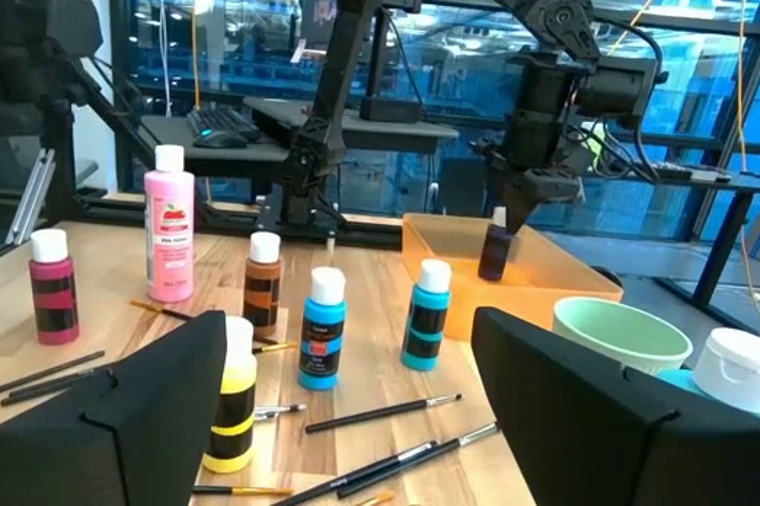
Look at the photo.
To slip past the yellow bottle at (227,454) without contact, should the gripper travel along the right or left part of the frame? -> Right
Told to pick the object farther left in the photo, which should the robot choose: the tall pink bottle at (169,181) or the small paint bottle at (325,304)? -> The tall pink bottle
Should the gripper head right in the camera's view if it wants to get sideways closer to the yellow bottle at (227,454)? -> No
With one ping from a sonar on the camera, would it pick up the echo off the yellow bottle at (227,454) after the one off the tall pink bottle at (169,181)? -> No
